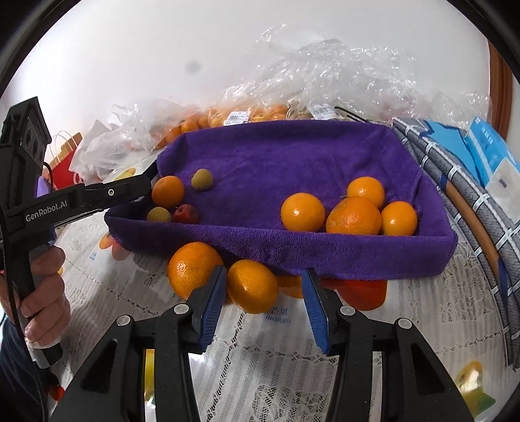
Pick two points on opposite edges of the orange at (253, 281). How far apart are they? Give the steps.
Actual size ≈ 3.3 cm
Endpoints: (253, 260), (253, 314)
Size in pixels = 314 - 260 = 54 px
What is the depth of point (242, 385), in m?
0.092
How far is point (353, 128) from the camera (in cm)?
23.7
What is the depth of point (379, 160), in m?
0.207
